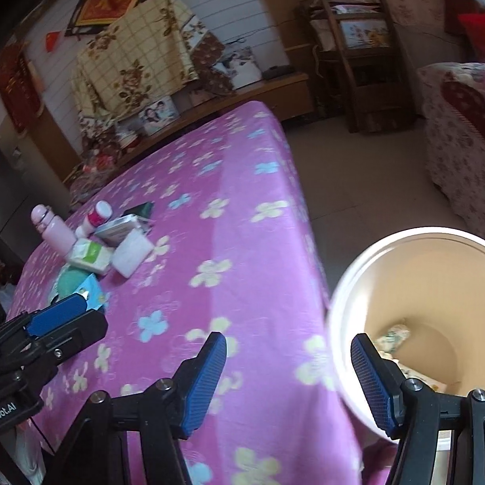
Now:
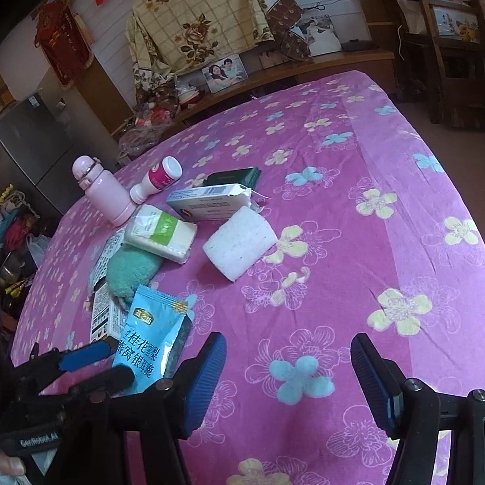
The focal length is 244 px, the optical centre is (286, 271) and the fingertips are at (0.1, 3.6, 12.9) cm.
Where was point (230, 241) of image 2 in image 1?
[122, 251]
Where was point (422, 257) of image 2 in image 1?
[231, 235]
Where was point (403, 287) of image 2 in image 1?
[215, 258]
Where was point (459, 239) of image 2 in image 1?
[263, 217]
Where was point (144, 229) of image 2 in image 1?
[79, 254]
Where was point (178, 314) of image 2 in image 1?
[99, 304]
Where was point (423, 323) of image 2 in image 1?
[222, 277]
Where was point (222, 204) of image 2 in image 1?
[124, 229]
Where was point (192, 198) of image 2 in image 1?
[107, 229]
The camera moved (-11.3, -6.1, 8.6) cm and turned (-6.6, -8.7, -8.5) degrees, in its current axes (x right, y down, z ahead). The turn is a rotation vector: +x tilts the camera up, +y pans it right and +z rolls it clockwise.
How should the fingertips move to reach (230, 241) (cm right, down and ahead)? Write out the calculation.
Match in image 1: (122, 251)
Lens distortion: too large to triangulate
Estimated depth ~ 19.8 cm
Right of the camera = (x - centre x) * depth / focal length = (230 - 286) * 19.8 / 244 = -4.5 cm
Down from the camera = (y - centre y) * depth / focal length = (241 - 271) * 19.8 / 244 = -2.4 cm
Offset = (right, down, depth) - fingertips = (-4.5, -2.4, 19.8) - (0.1, 3.6, 12.9) = (-4.6, -6.0, 6.9) cm
Between the fingers? no
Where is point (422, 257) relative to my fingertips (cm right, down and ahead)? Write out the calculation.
Match in image 1: (231, 235)
Lens distortion: too large to triangulate
Estimated depth ~ 16.4 cm
Right of the camera ~ 10.3 cm
Down from the camera ~ -1.1 cm
Offset = (right, down, depth) - fingertips = (10.3, -1.1, 16.4) - (0.1, 3.6, 12.9) = (10.2, -4.7, 3.5) cm
Between the fingers? no
